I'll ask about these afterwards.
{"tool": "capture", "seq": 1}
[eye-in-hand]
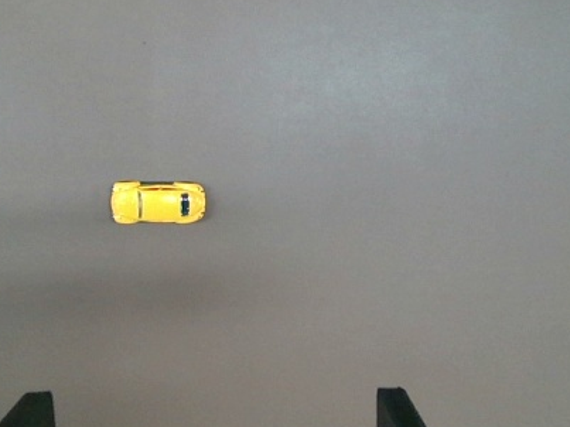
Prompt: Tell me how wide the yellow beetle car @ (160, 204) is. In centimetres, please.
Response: Approximately 4.3 centimetres.

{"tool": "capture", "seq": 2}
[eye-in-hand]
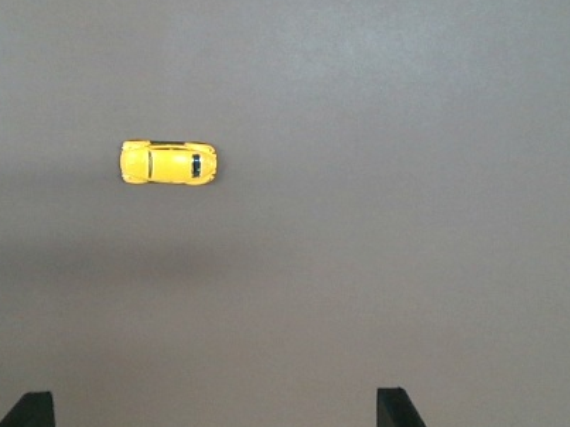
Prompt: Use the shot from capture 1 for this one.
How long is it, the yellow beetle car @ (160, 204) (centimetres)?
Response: Approximately 10.3 centimetres.

